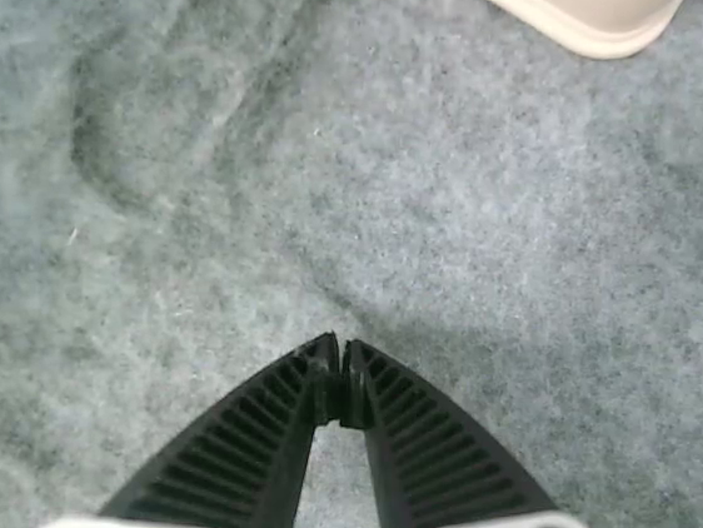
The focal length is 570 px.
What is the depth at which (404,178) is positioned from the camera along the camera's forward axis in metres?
0.143

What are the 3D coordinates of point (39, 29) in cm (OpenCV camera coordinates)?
(-7.9, -6.0, 14.6)

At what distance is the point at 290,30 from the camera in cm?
14.6

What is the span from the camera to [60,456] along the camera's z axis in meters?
0.139

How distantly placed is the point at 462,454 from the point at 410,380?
0.83 inches

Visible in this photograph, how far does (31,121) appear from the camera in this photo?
144mm

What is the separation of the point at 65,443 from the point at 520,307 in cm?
11.5

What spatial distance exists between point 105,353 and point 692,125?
158 millimetres

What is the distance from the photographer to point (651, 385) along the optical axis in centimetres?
14.1

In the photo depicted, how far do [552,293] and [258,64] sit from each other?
0.094 meters

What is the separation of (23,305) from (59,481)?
0.141ft

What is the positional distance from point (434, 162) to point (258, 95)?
0.158ft

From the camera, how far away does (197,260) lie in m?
0.142

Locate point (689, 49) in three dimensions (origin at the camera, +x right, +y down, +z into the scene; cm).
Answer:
(8.7, -5.5, 14.4)

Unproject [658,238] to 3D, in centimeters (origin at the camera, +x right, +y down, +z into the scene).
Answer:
(7.8, -0.7, 14.3)

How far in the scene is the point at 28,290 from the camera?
0.141m

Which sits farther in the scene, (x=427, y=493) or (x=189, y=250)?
(x=189, y=250)

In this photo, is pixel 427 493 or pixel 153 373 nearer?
pixel 427 493

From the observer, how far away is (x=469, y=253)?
5.60 inches

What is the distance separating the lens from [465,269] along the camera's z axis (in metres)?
0.142
